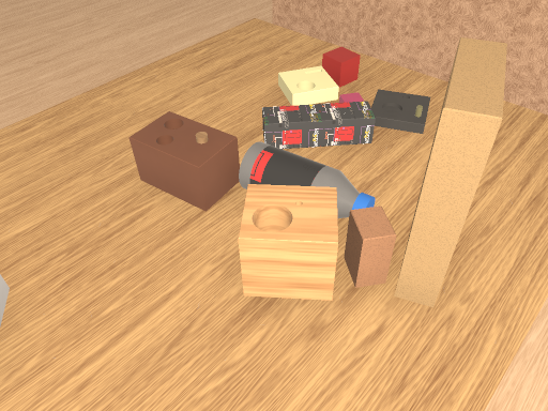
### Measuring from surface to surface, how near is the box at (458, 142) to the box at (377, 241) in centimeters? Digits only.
1

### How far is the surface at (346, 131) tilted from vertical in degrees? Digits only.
0

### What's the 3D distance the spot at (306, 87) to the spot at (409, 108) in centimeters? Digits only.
15

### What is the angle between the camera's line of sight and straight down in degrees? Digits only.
47

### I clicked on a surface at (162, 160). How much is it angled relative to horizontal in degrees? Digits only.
90

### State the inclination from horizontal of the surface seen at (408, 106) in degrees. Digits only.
1

